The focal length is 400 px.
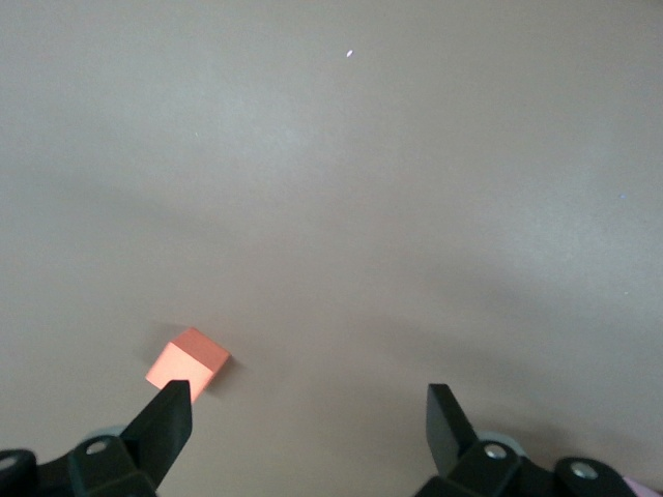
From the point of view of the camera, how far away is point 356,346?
514mm

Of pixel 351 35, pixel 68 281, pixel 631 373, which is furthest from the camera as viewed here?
pixel 68 281

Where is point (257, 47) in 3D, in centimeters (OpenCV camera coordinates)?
(-9.1, -24.4, 47.2)

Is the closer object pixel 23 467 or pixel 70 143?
pixel 23 467

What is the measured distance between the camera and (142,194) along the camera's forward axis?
50.8cm

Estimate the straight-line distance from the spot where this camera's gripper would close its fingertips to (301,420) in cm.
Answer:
40.6

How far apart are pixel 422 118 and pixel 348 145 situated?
0.299ft

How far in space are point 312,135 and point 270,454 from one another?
0.425 metres

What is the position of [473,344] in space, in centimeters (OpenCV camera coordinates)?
(17.5, 11.5, 50.2)

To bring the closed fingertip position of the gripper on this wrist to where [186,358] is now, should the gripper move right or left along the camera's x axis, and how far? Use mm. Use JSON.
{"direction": "left", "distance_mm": 166}

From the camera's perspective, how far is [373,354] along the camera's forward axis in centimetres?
51.4

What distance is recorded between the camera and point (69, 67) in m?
0.493

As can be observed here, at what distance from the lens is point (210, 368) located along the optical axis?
481 millimetres

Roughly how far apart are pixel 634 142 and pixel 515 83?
0.152 meters

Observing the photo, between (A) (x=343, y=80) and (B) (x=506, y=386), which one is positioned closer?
(A) (x=343, y=80)

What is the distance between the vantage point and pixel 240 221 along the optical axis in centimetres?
50.3

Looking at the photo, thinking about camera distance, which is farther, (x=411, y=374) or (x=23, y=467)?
(x=411, y=374)

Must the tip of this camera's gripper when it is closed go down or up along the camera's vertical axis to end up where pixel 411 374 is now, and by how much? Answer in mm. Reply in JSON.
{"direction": "down", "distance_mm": 93}

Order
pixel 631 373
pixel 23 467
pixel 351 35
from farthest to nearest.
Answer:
pixel 631 373, pixel 351 35, pixel 23 467

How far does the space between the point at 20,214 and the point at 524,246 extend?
2.121ft

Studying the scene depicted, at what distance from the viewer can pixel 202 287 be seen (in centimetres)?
51.9

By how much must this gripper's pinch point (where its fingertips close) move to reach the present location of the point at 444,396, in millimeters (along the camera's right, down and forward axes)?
(48, -13, -27)

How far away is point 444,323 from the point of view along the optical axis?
1.645 ft

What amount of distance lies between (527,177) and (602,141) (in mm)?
91

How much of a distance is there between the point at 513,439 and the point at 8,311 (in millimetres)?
697

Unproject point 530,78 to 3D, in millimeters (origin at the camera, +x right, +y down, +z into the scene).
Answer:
(223, -199, 453)

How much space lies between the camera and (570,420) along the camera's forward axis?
506 millimetres
